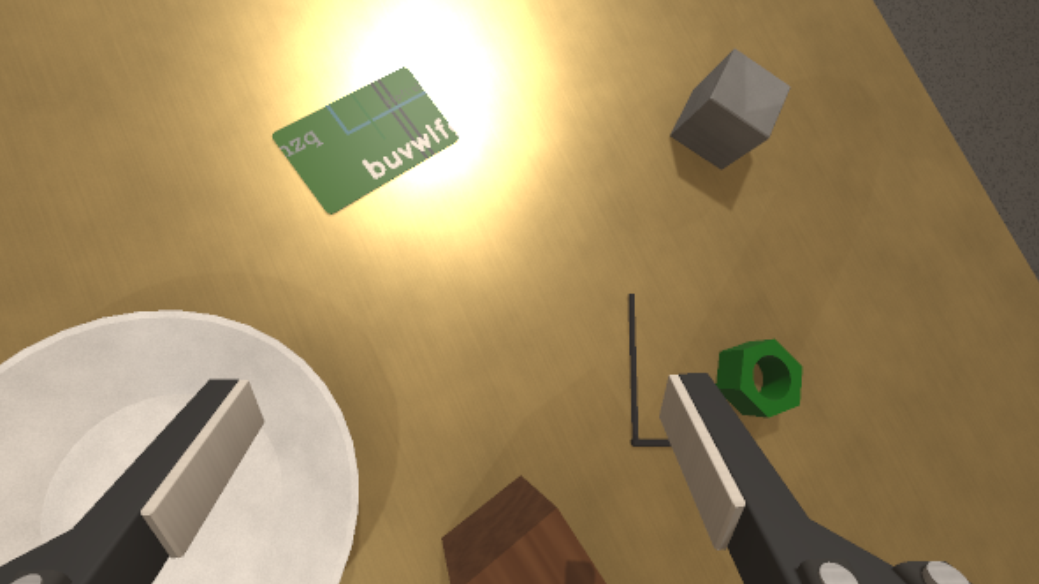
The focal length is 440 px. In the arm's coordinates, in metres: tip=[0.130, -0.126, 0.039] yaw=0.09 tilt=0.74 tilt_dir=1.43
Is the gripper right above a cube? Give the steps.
Cube: pixel (730, 111)
Where the gripper would land if lowered straight down: (433, 386)
Offset right in the picture ≈ 0.160 m
Offset up in the picture ≈ 0.150 m
Picture right, in the arm's axes = (cos(yaw), sin(yaw)) = (cos(0.09), sin(0.09)) = (0.996, 0.090)
Picture up, in the arm's axes = (-sin(yaw), cos(yaw)) = (-0.090, 0.996)
Move = offset right × picture right + offset up × picture up = 0.160 × (0.996, 0.090) + 0.150 × (-0.090, 0.996) = (0.146, 0.164) m
Target = tip + move = (0.130, -0.126) + (0.146, 0.164) = (0.276, 0.038) m
Length of the move = √(0.146² + 0.164²) = 0.220 m
Lined up (within 0.02 m)? 0.220 ≥ 0.02, so no
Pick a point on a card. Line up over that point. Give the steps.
Card: pixel (364, 139)
Where the gripper would land if lowered straight down: (433, 386)
Offset right in the picture ≈ -0.041 m
Offset up in the picture ≈ 0.133 m
Picture right, in the arm's axes = (cos(yaw), sin(yaw)) = (cos(0.09), sin(0.09)) = (0.996, 0.090)
Picture up, in the arm's axes = (-sin(yaw), cos(yaw)) = (-0.090, 0.996)
Move = offset right × picture right + offset up × picture up = -0.041 × (0.996, 0.090) + 0.133 × (-0.090, 0.996) = (-0.053, 0.129) m
Target = tip + move = (0.130, -0.126) + (-0.053, 0.129) = (0.077, 0.003) m
Length of the move = √((-0.053)² + 0.129²) = 0.139 m
Already lined up (within 0.02 m)? 0.139 ≥ 0.02, so no
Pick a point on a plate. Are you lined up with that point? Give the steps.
Plate: pixel (108, 412)
Where the gripper would land if lowered straight down: (433, 386)
Offset right in the picture ≈ -0.140 m
Offset up in the picture ≈ -0.009 m
Picture right, in the arm's axes = (cos(yaw), sin(yaw)) = (cos(0.09), sin(0.09)) = (0.996, 0.090)
Picture up, in the arm's axes = (-sin(yaw), cos(yaw)) = (-0.090, 0.996)
Move = offset right × picture right + offset up × picture up = -0.140 × (0.996, 0.090) + (-0.009) × (-0.090, 0.996) = (-0.139, -0.022) m
Target = tip + move = (0.130, -0.126) + (-0.139, -0.022) = (-0.009, -0.148) m
Length of the move = √((-0.139)² + (-0.022)²) = 0.141 m
Lined up (within 0.02 m)? 0.141 ≥ 0.02, so no
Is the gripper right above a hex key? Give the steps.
Hex key: pixel (633, 387)
Where the gripper would land if lowered straight down: (433, 386)
Offset right in the picture ≈ 0.110 m
Offset up in the picture ≈ -0.002 m
Picture right, in the arm's axes = (cos(yaw), sin(yaw)) = (cos(0.09), sin(0.09)) = (0.996, 0.090)
Picture up, in the arm's axes = (-sin(yaw), cos(yaw)) = (-0.090, 0.996)
Move = offset right × picture right + offset up × picture up = 0.110 × (0.996, 0.090) + (-0.002) × (-0.090, 0.996) = (0.110, 0.008) m
Target = tip + move = (0.130, -0.126) + (0.110, 0.008) = (0.240, -0.118) m
Length of the move = √(0.110² + 0.008²) = 0.110 m
Lined up (within 0.02 m)? 0.110 ≥ 0.02, so no
